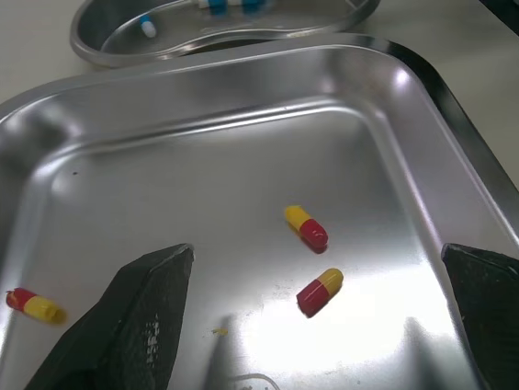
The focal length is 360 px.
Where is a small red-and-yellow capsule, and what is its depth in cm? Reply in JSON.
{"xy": [39, 307], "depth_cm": 12.6}
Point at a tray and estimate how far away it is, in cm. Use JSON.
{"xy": [122, 165], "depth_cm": 17.4}
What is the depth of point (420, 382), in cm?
10.7
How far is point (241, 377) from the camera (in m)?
0.112
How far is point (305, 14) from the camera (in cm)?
23.3
